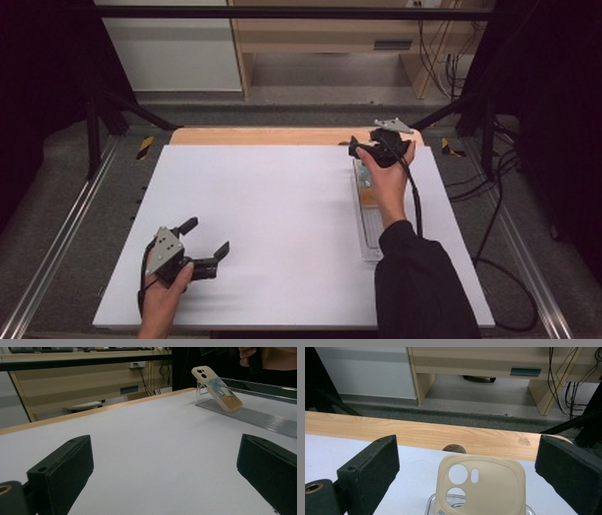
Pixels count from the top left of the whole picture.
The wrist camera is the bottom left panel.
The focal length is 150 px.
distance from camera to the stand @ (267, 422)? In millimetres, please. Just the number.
350
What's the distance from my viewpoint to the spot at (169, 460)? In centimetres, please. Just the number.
24.4
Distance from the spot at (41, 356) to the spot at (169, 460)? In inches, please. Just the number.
51.0
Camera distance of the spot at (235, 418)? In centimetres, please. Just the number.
37.8
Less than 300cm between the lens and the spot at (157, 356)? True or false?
True
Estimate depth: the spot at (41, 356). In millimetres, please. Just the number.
1078
